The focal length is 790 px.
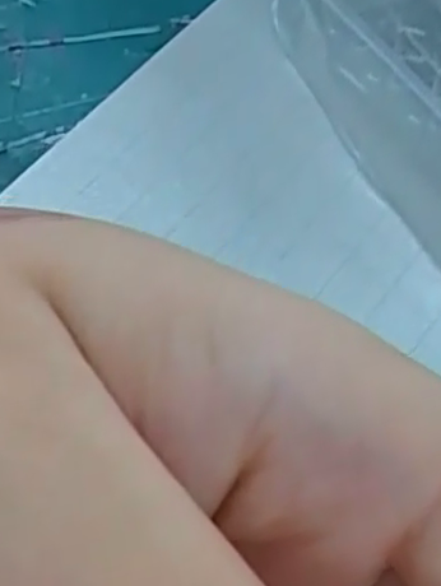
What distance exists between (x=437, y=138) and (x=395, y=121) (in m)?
0.014

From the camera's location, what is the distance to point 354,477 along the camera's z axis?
0.074 metres

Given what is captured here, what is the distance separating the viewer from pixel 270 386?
0.074 m

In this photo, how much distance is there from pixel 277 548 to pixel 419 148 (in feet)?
0.442

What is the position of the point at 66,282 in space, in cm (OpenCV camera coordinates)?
(-1.4, -0.1, 7.3)

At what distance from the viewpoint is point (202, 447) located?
0.248ft

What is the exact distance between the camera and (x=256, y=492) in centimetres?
7.7

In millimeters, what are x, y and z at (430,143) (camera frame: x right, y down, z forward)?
(49, -35, 190)

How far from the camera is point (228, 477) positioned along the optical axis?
0.076 m

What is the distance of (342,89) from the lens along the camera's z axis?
0.208 m

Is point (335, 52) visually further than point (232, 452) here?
Yes

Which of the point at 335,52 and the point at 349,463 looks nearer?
the point at 349,463

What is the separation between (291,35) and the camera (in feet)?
0.709

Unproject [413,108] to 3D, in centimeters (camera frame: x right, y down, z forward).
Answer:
(4.7, -4.4, 19.6)

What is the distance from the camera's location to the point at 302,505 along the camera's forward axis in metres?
0.076

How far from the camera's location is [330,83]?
0.209 meters

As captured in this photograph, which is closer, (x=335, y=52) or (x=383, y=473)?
(x=383, y=473)

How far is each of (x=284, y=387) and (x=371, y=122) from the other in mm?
144

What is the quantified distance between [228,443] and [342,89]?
15.1cm

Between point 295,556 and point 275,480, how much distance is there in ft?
0.034

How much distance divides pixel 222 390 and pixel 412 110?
140mm
